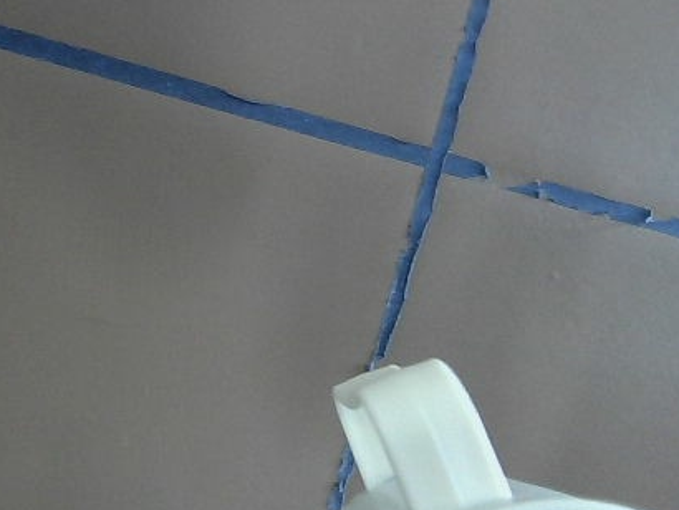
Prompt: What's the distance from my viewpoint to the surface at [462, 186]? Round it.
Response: About 39 centimetres.

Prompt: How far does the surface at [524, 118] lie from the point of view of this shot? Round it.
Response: Roughly 39 centimetres.

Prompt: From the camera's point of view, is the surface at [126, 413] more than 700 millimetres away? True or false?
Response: false

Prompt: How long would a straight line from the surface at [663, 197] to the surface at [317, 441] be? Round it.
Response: Best guess: 22 centimetres.

